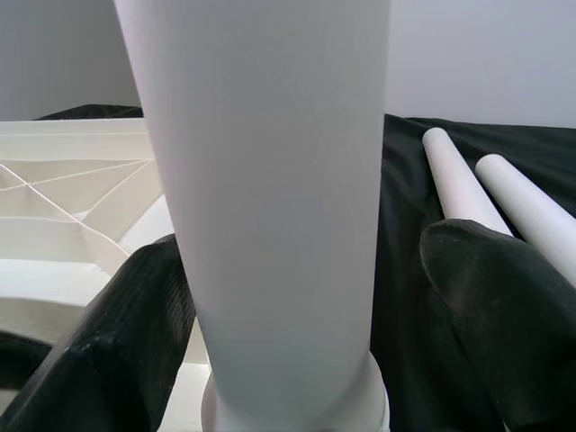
Can you see a white table leg? Format: JSON
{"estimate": true}
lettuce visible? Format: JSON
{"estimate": false}
